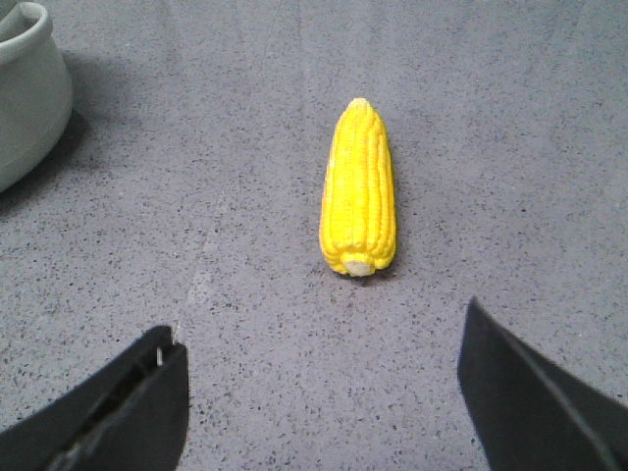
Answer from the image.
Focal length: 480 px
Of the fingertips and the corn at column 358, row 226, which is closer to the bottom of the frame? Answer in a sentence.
The fingertips are closer to the bottom edge than the corn at column 358, row 226.
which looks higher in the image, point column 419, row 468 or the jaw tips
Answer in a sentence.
In the image, the jaw tips appear higher than point column 419, row 468.
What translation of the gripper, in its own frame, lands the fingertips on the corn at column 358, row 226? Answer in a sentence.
Go 2.6 cm right, 3.8 cm down and 18.9 cm forward.
